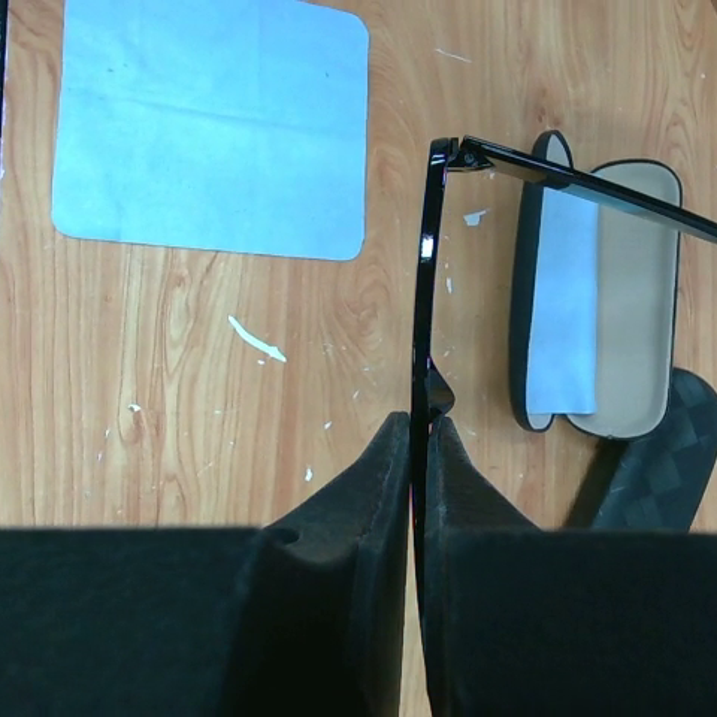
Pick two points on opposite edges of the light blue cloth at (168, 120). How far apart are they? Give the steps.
True size ≈ 14.0 cm
Edge pixels: (60, 113), (365, 133)
Apparent size = √((365 − 60)² + (133 − 113)²) = 306 px
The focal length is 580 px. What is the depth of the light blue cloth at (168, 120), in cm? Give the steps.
Depth = focal length × true size ÷ apparent size = 580 × 14.0 ÷ 306 = 26.5 cm
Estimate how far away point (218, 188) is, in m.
0.282
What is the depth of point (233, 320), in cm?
28.3
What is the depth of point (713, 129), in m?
0.398
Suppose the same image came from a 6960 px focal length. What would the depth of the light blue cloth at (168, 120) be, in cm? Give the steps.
Depth = focal length × true size ÷ apparent size = 6960 × 14.0 ÷ 306 = 318.4 cm
